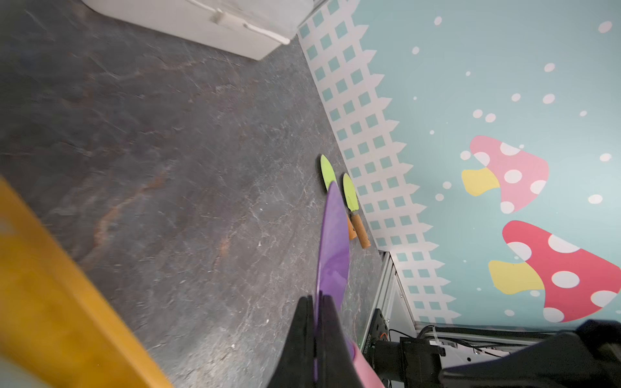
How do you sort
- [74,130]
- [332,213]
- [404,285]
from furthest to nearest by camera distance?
[404,285] > [74,130] > [332,213]

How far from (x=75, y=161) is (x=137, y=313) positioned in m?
0.131

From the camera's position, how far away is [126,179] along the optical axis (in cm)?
20.4

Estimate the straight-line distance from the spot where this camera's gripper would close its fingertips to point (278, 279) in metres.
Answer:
0.246

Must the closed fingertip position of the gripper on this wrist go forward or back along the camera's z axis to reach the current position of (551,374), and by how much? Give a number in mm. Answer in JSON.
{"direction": "forward", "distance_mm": 30}

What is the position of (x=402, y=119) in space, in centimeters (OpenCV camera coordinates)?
(24.0, -17.4, 58.5)

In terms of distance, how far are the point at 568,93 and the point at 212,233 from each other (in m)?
0.690

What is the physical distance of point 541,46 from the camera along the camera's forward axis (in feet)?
1.403

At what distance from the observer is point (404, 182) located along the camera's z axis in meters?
0.634

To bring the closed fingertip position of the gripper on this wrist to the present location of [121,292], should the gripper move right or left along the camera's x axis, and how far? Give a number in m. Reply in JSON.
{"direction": "left", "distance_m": 0.163}

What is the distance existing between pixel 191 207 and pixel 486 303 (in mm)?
806

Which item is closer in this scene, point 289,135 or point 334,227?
point 334,227

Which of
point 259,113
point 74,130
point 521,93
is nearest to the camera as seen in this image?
point 74,130

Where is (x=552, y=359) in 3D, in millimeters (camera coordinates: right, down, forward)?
(142, 96, 129)

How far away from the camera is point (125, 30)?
233 millimetres

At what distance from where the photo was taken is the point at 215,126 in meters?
0.298

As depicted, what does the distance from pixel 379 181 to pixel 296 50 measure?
1.350 ft

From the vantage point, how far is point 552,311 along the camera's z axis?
1.841 feet

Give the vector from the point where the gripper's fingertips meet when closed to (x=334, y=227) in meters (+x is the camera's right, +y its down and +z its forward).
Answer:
(0.011, -0.032, 0.017)

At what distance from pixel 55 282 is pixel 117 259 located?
77 millimetres

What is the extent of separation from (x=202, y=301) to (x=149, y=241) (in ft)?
0.263

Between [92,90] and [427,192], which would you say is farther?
[427,192]

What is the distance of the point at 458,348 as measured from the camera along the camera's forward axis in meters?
0.385

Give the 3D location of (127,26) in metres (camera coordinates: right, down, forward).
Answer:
(-0.203, -0.165, 0.235)

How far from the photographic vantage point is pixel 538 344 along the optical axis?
0.454 feet

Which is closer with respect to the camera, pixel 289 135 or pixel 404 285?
pixel 289 135

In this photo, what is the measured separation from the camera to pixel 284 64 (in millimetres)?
481
